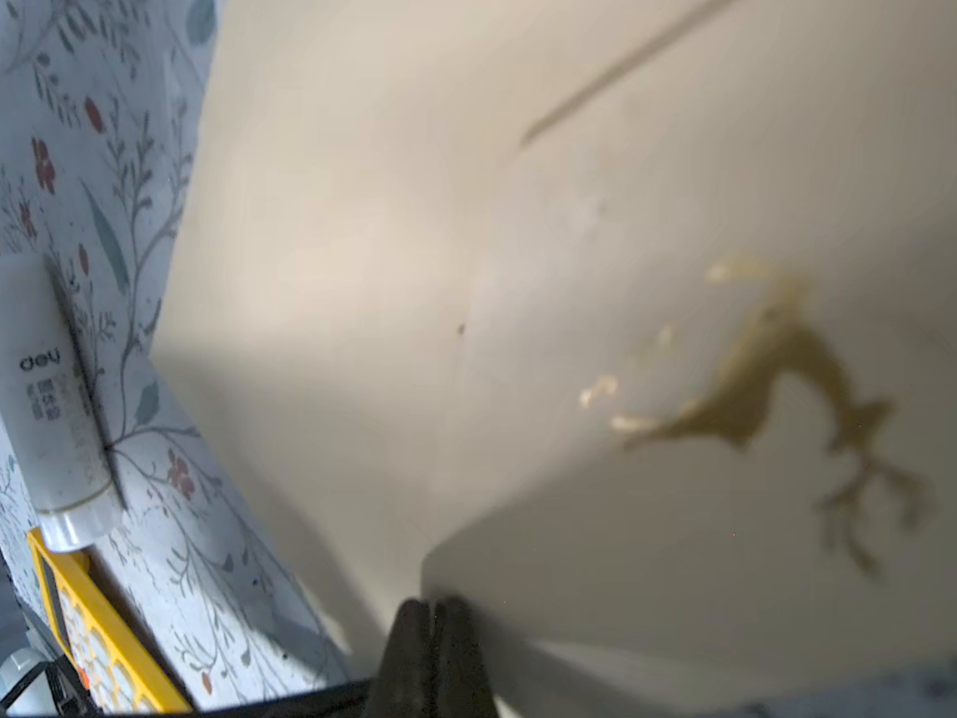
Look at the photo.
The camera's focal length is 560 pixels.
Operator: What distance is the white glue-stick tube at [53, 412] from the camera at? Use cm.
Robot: Maybe 18.8 cm.
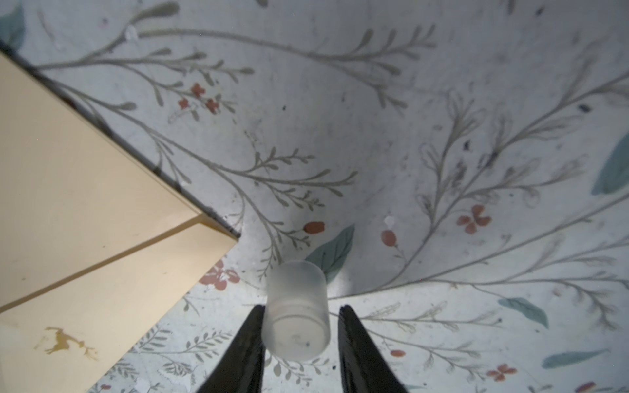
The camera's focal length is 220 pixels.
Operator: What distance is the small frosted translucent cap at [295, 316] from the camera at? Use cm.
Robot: Maybe 7.3 cm.
